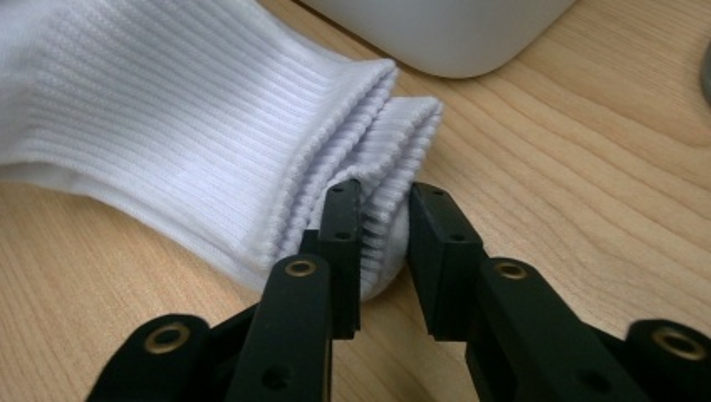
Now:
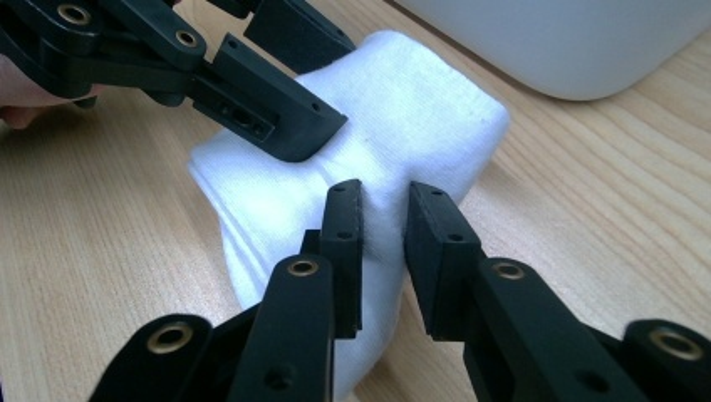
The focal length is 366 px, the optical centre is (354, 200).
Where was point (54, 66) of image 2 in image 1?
moved
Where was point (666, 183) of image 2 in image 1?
[550, 155]
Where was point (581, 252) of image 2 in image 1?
hidden
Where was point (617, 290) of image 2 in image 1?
hidden
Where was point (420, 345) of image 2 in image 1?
hidden
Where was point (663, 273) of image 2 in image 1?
[546, 249]
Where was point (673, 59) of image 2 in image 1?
[556, 27]
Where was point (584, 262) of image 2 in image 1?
hidden
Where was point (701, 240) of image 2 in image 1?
[582, 210]
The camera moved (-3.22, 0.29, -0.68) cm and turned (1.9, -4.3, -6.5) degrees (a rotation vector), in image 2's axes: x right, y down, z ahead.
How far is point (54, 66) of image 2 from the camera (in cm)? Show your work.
Same point in image 1: it moved, so can't triangulate
Depth by eye ≈ 8.4 cm
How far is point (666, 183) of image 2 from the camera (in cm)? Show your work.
Same point in image 1: (550, 155)
Lens distortion: small
With the camera's turn undone = (550, 155) rotated by (-1.9, 4.3, 6.5) degrees = (590, 190)
Disparity in x = 590 - 666 = -76 px
Pixels from centre = 590 - 354 = 236 px
Depth = (focal length * move right - pixels from centre * move ahead) / disparity = (366 * (-3.22) - 236 * (-0.68)) / (-76) = (-1178.52 - (-160.48)) / (-76) = -1018.04 / (-76) = 13.4 cm
